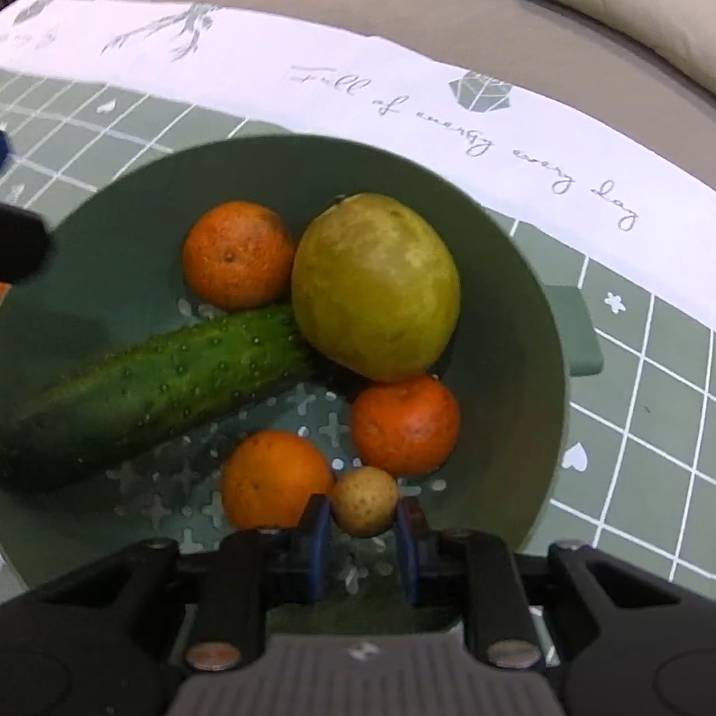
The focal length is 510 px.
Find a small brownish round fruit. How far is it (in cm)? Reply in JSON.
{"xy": [365, 500], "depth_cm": 14.7}
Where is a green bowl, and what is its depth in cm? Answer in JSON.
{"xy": [509, 256], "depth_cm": 17.1}
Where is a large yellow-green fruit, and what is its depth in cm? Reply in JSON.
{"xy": [376, 287], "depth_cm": 16.2}
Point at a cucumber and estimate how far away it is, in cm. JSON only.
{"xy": [154, 399], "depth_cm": 15.6}
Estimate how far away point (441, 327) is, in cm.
17.3
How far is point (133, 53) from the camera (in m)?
0.346
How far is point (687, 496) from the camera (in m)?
0.220
